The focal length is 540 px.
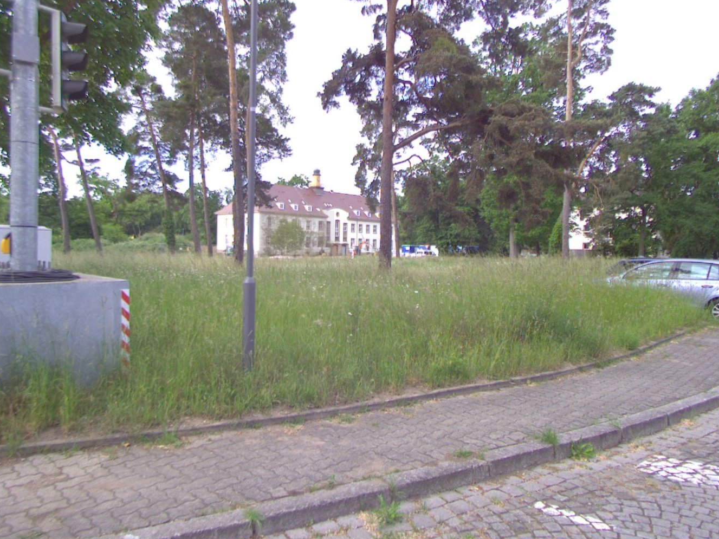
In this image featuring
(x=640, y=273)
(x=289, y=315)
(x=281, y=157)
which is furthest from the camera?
(x=281, y=157)

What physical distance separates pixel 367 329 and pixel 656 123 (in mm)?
59912

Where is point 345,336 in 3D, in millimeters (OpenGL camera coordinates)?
(-177, -788, -6574)

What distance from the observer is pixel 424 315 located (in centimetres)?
718

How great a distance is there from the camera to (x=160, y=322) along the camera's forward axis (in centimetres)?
607

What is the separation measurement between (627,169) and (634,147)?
7.52 feet

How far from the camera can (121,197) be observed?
5241 centimetres

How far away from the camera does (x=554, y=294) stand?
291 inches

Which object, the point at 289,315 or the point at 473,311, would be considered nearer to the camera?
the point at 289,315

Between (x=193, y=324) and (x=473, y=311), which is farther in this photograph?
(x=473, y=311)

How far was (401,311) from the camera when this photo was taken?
6904 millimetres

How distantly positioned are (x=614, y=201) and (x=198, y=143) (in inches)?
1737

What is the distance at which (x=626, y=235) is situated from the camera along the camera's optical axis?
258ft

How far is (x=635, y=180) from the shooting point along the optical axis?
58.4 meters

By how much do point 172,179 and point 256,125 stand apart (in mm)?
53962

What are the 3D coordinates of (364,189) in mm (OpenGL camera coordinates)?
(636, 9865, -69283)

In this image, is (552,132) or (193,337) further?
(552,132)

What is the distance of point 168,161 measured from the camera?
56.4 m

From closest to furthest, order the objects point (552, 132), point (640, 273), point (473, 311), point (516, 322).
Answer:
point (516, 322)
point (473, 311)
point (640, 273)
point (552, 132)

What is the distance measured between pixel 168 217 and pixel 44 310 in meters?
51.7

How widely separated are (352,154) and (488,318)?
62.6 meters

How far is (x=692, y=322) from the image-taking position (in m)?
10.8

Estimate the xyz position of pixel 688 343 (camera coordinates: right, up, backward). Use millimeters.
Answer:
(5286, -1138, -9080)
